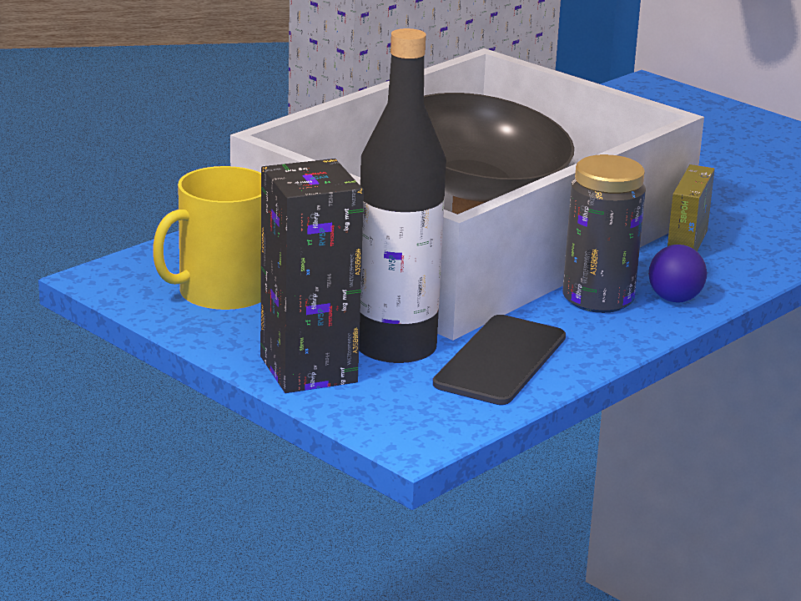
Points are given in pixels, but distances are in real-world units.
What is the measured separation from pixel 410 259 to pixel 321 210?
11.7 centimetres

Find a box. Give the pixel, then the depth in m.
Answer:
[691, 207], 1.942 m

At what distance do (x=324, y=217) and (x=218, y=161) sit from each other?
272.2 cm

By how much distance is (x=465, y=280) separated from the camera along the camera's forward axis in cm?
177.5

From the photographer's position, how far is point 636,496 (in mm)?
2743

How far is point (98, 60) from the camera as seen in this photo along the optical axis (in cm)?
489.7

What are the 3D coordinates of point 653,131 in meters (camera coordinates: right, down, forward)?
(0.261, -0.174, 1.966)

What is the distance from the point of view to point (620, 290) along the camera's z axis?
6.043 ft

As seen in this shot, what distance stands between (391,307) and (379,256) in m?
0.050

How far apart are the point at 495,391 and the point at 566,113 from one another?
20.69 inches

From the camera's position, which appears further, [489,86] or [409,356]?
[489,86]

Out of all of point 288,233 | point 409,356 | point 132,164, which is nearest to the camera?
point 288,233

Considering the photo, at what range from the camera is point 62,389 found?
3.342m

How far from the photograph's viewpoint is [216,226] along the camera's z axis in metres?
1.793

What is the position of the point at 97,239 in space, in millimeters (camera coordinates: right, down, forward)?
(-620, -124, 3909)

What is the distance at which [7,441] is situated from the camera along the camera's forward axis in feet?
10.416

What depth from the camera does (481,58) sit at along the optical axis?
2.164m

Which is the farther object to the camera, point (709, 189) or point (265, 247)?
point (709, 189)
